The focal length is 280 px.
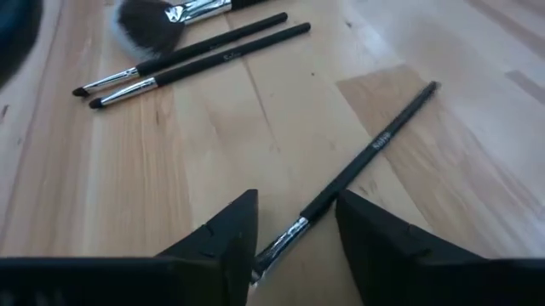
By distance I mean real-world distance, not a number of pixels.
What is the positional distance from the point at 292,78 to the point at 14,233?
124 mm

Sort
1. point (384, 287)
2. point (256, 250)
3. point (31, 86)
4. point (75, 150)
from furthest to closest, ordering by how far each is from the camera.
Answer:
point (31, 86), point (75, 150), point (256, 250), point (384, 287)

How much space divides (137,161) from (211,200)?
0.036 metres

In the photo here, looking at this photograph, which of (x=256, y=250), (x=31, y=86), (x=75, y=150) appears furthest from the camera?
(x=31, y=86)

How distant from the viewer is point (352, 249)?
88 millimetres

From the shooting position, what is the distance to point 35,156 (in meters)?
0.114

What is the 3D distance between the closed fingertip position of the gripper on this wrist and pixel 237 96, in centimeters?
5.6

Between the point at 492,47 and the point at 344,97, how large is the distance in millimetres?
80

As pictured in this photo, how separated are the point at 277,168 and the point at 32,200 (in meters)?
0.093

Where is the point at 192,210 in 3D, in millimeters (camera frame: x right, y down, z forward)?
(-29, 19, 97)

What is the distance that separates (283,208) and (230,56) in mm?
85

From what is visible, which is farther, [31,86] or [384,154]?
[31,86]

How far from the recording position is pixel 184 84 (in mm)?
132

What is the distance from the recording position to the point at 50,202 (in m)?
0.102

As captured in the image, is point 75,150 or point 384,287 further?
point 75,150

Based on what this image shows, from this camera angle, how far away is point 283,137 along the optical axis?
0.112 m

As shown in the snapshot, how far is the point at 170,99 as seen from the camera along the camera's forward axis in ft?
0.416

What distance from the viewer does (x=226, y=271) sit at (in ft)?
0.198

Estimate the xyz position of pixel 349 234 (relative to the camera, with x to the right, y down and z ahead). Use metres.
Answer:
(0.025, 0.026, 0.092)

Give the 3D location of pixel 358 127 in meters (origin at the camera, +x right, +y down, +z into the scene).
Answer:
(0.034, -0.012, 0.112)

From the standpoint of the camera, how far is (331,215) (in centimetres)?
9.5

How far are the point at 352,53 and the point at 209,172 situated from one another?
0.092 metres

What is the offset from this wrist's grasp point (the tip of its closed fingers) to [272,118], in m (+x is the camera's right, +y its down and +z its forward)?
(-0.011, -0.035, 0.008)

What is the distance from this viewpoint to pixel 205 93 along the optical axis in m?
0.128

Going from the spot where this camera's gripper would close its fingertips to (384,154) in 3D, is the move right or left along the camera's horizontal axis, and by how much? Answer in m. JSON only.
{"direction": "right", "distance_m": 0.032}

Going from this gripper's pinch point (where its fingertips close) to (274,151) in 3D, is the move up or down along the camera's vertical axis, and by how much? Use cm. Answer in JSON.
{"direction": "up", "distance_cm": 2.1}

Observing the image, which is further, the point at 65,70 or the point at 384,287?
the point at 65,70
